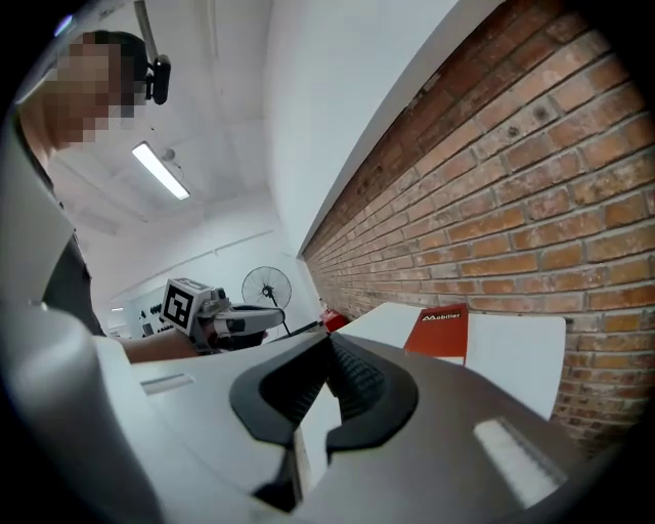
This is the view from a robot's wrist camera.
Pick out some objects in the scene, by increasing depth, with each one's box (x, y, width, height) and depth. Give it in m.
red book: [404, 304, 64, 55], 0.377 m
red object: [319, 309, 30, 24], 1.606 m
black pedestal fan: [242, 266, 50, 44], 2.368 m

